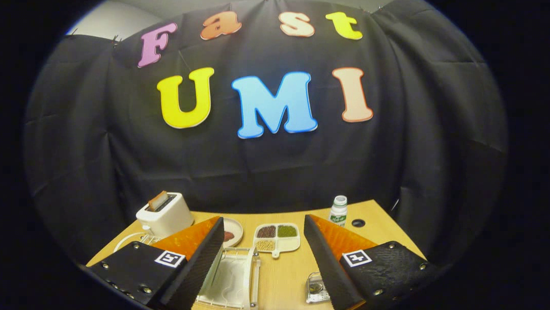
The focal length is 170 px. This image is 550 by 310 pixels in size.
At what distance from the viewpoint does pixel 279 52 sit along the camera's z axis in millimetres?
620

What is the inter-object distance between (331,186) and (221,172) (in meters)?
0.523

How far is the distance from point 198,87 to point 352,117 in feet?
2.352

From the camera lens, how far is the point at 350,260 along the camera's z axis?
63 millimetres

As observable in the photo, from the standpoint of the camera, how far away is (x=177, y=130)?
0.671m

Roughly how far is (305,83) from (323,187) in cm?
55.1

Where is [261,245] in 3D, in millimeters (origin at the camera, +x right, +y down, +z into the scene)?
(-40, 331, 459)

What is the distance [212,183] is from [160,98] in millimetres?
546

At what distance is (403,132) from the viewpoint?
67.2 cm

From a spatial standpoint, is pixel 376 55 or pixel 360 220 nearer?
pixel 360 220

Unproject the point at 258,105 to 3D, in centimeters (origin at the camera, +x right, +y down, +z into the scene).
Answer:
(-6.7, -23.8, 67.4)

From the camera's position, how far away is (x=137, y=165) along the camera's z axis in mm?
667

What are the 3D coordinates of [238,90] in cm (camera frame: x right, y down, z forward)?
(-15.4, -31.7, 65.5)

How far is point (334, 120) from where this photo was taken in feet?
2.288

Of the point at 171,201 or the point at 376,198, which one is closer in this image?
the point at 171,201

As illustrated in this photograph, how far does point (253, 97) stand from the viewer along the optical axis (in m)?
0.665

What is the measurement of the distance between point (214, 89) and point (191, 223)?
0.666m

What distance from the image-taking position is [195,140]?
690 millimetres

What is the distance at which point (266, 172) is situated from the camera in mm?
740

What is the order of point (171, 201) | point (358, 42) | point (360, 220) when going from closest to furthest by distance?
point (171, 201) < point (360, 220) < point (358, 42)

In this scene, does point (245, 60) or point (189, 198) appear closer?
point (245, 60)

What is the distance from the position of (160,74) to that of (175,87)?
152 millimetres

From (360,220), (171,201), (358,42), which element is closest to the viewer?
(171,201)
